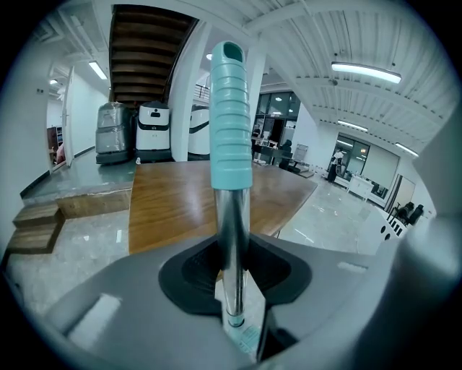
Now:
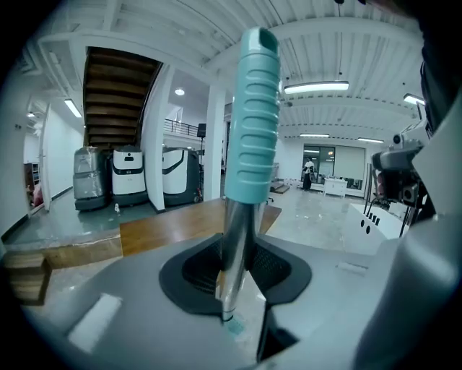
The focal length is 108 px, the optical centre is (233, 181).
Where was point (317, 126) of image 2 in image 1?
[358, 116]
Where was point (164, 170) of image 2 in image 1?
[191, 129]
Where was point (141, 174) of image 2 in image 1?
[167, 131]
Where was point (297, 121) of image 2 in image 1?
[337, 105]
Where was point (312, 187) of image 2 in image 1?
[336, 180]
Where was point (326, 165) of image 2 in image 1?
[356, 163]
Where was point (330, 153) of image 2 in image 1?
[363, 151]
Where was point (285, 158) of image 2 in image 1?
[316, 143]
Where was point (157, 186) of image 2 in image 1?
[181, 146]
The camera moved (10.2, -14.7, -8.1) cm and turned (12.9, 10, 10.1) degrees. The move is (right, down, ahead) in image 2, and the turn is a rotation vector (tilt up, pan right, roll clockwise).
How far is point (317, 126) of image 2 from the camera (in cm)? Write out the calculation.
Match in image 1: (358, 116)
Lens distortion: too large to triangulate
Depth ≈ 333.6 cm
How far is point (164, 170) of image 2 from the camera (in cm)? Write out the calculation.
Match in image 1: (191, 129)
Lens distortion: too large to triangulate
Depth ≈ 171.3 cm
